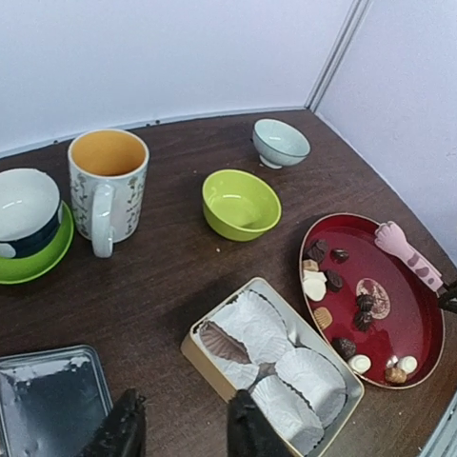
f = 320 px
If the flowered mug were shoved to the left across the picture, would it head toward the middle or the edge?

The edge

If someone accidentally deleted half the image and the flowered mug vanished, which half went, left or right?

Left

